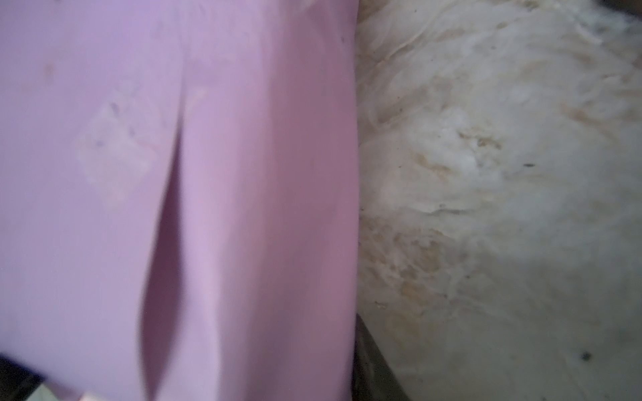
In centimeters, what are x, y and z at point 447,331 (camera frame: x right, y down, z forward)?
(5.1, 4.8, 8.7)

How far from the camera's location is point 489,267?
0.281 feet

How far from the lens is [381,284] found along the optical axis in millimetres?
97

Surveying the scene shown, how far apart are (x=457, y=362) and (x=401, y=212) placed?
5.6cm

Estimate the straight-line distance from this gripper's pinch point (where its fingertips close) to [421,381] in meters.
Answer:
0.04

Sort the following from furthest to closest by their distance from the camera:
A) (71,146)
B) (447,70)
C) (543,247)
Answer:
(447,70), (543,247), (71,146)

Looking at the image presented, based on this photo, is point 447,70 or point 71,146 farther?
point 447,70

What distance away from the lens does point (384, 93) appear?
0.11m

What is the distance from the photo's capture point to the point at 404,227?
0.10 metres

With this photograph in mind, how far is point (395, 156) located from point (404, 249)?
3.9cm

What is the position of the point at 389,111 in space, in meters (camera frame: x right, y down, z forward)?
(0.035, -0.039, 0.107)

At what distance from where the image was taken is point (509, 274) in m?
0.08

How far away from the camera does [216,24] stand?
0.05m

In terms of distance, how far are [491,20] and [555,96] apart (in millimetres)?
41

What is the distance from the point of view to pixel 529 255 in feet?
0.27

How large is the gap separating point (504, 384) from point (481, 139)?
0.280 feet

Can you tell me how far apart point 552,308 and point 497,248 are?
0.077 ft

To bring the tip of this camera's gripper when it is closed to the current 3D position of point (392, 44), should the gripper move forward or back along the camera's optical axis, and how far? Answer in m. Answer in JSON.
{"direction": "forward", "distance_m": 0.018}

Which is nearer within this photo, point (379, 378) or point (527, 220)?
point (379, 378)

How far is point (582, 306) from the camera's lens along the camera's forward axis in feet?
0.25

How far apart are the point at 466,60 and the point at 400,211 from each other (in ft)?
0.23

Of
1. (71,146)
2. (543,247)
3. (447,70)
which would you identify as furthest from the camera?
(447,70)

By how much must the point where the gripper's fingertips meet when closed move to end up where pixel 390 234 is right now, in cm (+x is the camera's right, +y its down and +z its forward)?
(3.4, -3.6, 0.4)

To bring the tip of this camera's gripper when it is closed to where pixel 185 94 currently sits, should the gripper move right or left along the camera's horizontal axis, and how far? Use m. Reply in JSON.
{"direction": "left", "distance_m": 0.028}

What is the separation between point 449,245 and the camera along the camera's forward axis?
91 mm

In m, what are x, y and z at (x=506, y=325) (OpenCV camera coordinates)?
(0.069, 0.043, 0.081)

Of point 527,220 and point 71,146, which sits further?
point 527,220
